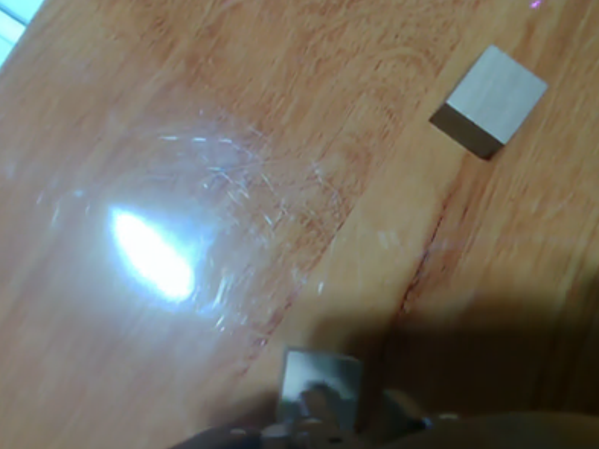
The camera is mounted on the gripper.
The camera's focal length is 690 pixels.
Is the bright glare more than 4 centimeters wide?
No

Is the small pale block seen at column 482, row 114 over 2.9 centimeters wide?
Yes

From the camera's view, does the bright glare sit to the right or to the left of the small pale block seen at column 482, row 114?
left

From the bright glare, which vertical direction in the image leads to the small pale block seen at column 482, row 114? Say up or down.
up

